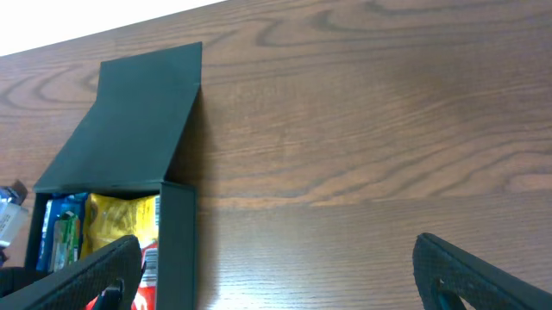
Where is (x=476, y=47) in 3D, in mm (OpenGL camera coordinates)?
(260, 136, -355)

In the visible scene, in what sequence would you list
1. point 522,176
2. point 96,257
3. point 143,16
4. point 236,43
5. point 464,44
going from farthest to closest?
point 143,16, point 236,43, point 464,44, point 522,176, point 96,257

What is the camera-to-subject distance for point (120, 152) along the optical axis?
0.374m

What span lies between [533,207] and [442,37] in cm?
23.1

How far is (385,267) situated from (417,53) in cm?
27.7

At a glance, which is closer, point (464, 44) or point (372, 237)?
point (372, 237)

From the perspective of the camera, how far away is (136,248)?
0.306 ft

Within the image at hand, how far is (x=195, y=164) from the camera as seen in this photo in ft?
1.351

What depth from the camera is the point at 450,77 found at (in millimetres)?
354

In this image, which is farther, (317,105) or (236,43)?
(236,43)

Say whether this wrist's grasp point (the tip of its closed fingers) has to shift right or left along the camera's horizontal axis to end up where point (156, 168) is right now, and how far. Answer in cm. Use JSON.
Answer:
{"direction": "left", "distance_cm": 14.1}

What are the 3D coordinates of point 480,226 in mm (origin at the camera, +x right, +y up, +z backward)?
(232, -82, -310)

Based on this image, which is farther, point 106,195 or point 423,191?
point 106,195

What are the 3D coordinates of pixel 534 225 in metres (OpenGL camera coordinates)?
(0.281, -0.077, -0.299)

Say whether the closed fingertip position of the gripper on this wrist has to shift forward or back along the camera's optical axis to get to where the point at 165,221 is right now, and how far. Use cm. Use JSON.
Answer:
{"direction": "forward", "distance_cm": 23.2}

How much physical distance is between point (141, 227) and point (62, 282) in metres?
0.325

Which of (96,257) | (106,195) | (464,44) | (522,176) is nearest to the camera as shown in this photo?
(96,257)

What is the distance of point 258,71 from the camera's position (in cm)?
42.4

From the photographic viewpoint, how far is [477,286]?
66 millimetres

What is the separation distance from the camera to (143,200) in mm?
374

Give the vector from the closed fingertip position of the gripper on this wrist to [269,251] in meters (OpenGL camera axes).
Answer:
(-0.005, -0.090, -0.264)

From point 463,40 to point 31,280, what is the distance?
1.867ft

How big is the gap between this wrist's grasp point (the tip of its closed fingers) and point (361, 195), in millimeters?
276

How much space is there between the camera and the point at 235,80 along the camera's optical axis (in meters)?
0.430

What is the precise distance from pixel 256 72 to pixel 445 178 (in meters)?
0.291

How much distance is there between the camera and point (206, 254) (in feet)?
1.236

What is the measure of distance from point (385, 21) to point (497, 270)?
0.405 metres
